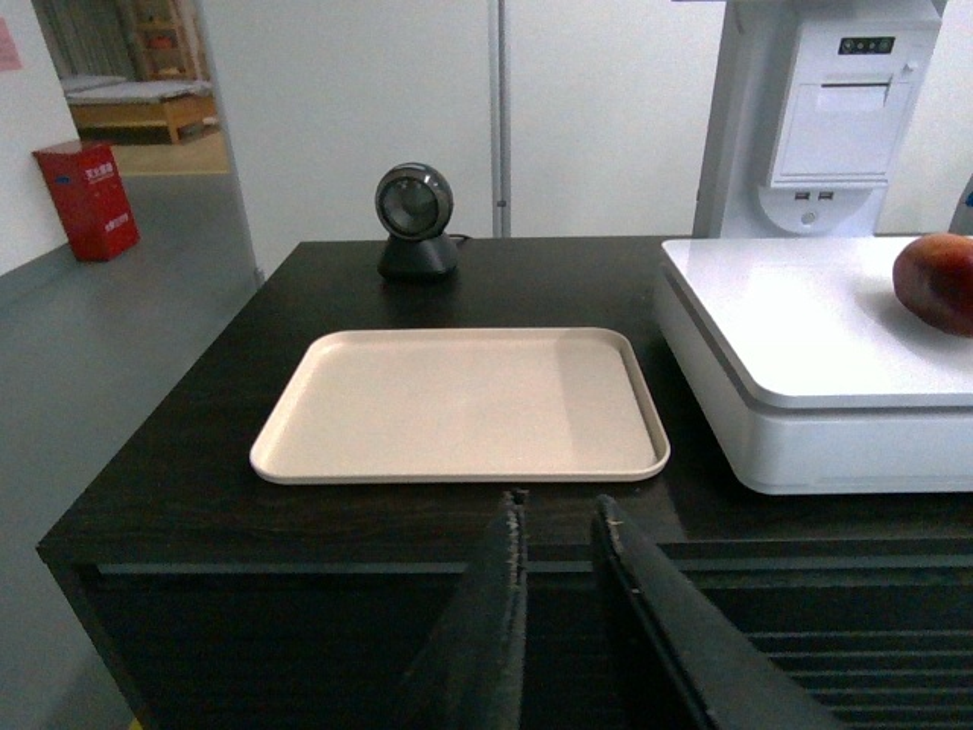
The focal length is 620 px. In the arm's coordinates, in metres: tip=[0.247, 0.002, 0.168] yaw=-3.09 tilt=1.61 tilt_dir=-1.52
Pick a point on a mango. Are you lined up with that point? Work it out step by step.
Mango: pixel (938, 280)
Going straight down, the gripper lands: below the picture
Error right in the picture ≈ 0.281 m
Error up in the picture ≈ 0.303 m
Picture right, in the arm's axes = (cos(yaw), sin(yaw)) = (cos(-3.09), sin(-3.09)) = (-0.999, -0.052)
Picture up, in the arm's axes = (-sin(yaw), cos(yaw)) = (0.052, -0.999)
Move = error right * picture right + error up * picture up = 0.281 * (-0.999, -0.052) + 0.303 * (0.052, -0.999) = (-0.265, -0.317) m
Goal = tip + move = (0.247, 0.002) + (-0.265, -0.317) = (-0.018, -0.315) m
Distance to move = sqrt((-0.265)^2 + (-0.317)^2) = 0.413 m
Lined up (within 0.02 m)? 0.413 >= 0.02, so no
